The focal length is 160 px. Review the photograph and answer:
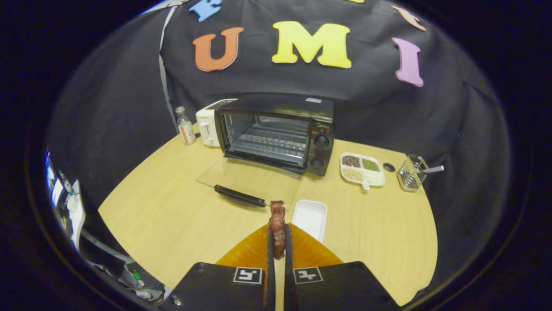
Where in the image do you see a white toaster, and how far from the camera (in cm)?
[209,122], 52.0 cm

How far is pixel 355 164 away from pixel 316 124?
24.7 cm

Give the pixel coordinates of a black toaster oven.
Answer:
[281, 135]

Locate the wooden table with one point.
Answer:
(169, 215)

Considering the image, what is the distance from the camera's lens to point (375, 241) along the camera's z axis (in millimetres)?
253

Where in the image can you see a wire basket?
(412, 173)

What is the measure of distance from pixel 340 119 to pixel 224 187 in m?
0.594

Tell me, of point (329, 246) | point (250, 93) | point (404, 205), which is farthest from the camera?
point (250, 93)

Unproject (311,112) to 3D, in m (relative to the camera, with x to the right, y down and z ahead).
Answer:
(0.091, -0.129, 0.383)

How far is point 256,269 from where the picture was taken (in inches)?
2.38

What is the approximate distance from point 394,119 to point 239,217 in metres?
0.794

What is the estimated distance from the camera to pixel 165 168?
47.7cm

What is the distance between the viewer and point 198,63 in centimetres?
63.3

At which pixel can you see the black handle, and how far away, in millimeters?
[239,195], 344 millimeters

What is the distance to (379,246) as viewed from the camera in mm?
239

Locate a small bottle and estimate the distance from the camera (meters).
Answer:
(185,126), 0.582 meters

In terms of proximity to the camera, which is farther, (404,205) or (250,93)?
(250,93)

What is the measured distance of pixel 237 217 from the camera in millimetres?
332

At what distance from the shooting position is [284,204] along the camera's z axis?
14.66 inches

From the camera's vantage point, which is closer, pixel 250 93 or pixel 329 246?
pixel 329 246

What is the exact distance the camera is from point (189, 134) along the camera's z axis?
23.91 inches

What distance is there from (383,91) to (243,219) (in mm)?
778

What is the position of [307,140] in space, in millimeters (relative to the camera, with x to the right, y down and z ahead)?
(79, -44, 387)
